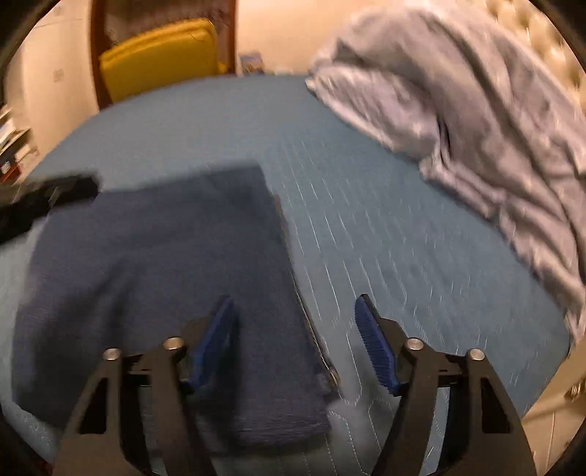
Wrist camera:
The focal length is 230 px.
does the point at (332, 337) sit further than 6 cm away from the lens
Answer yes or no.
Yes
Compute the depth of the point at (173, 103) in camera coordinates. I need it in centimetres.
66
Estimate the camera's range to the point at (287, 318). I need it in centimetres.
13
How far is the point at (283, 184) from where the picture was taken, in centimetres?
29
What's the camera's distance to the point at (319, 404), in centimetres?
10
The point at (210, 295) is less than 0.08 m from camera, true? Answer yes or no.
No
